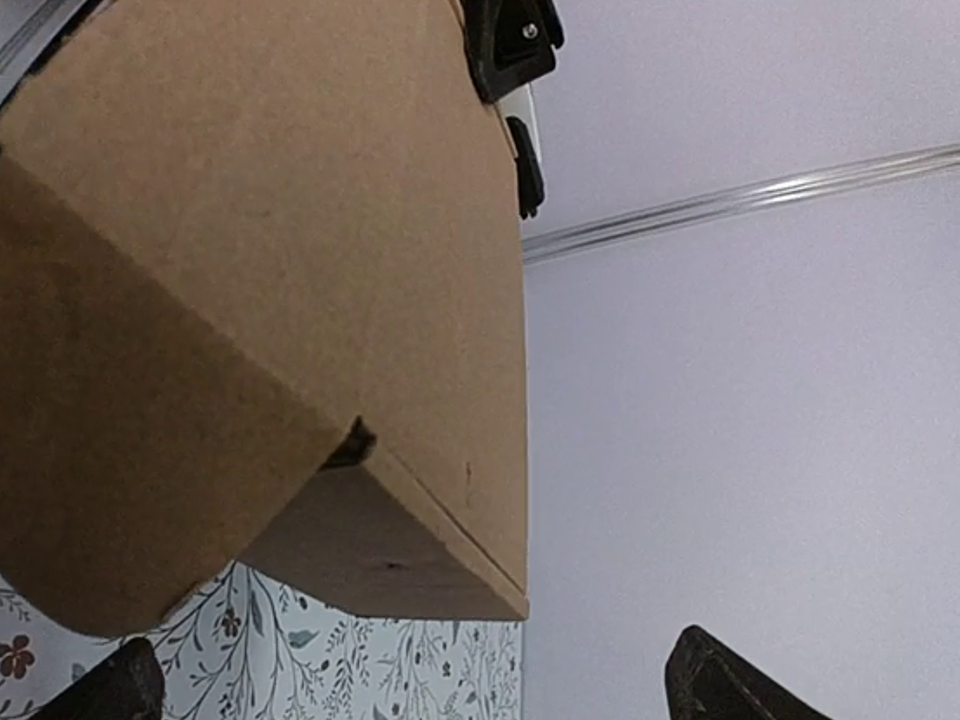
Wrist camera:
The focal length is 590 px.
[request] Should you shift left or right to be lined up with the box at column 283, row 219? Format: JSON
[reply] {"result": "left"}
